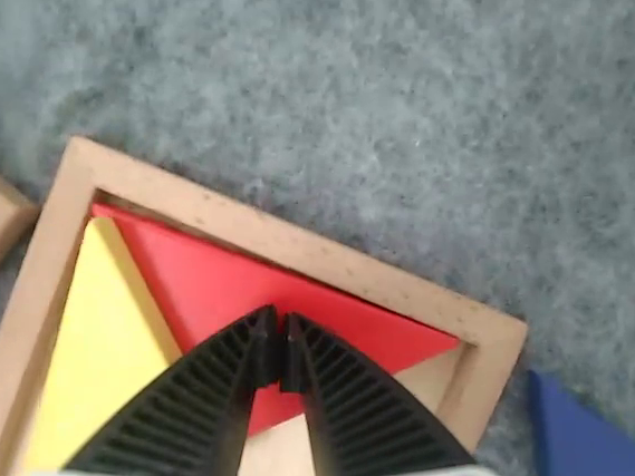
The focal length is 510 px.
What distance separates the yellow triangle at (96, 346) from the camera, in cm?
Looks like 12.6 cm.
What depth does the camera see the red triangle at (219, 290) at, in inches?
That's 5.1 in.
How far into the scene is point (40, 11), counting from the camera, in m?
The depth is 0.135 m.
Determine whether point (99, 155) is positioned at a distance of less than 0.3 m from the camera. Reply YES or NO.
YES.
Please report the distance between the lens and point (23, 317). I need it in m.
The depth is 0.128 m.
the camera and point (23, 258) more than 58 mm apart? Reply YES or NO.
YES.
